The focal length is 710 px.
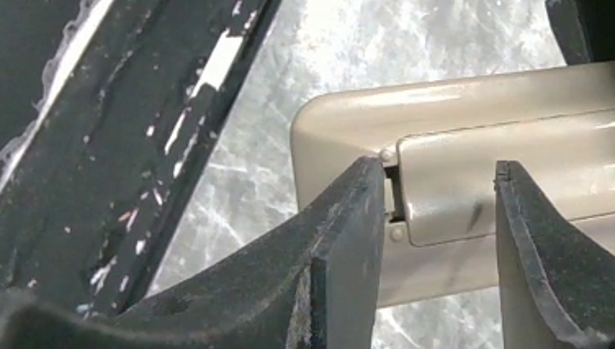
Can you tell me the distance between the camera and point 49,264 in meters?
0.331

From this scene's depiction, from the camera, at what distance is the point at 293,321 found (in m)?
0.079

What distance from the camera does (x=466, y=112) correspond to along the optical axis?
0.513 ft

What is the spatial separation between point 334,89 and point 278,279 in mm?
297

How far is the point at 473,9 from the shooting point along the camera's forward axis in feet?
1.345

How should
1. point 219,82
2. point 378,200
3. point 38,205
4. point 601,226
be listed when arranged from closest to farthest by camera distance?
1. point 378,200
2. point 601,226
3. point 38,205
4. point 219,82

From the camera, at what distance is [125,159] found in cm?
34.5

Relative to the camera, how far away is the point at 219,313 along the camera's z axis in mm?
77

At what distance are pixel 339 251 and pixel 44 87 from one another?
267mm

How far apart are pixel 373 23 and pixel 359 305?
11.61 inches

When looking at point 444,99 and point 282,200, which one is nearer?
point 444,99

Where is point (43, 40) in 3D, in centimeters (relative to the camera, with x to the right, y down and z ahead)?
(-11.4, -6.0, 34.0)

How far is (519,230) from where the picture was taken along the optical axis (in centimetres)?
10.0

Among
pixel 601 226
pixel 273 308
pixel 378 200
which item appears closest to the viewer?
pixel 273 308

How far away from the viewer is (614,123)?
155mm

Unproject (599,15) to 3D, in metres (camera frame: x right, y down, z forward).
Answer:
(0.078, -0.042, 0.179)

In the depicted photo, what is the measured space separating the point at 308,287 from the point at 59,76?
280 mm

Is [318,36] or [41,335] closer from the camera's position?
[41,335]

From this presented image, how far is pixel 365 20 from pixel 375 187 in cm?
27.2

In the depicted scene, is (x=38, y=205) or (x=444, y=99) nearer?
(x=444, y=99)

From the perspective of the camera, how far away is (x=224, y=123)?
14.21 inches

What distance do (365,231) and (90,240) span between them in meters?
0.237

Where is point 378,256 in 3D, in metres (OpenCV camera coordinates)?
(0.014, 0.015, 0.137)
